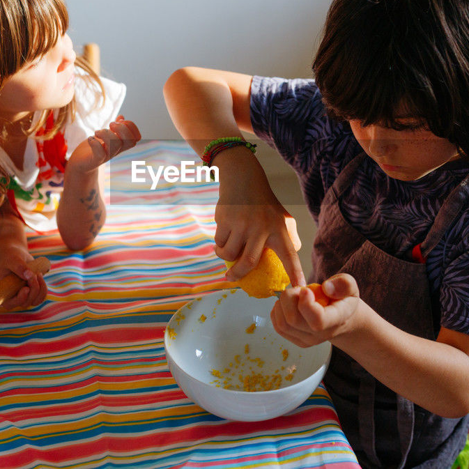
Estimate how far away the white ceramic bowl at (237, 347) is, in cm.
78.7
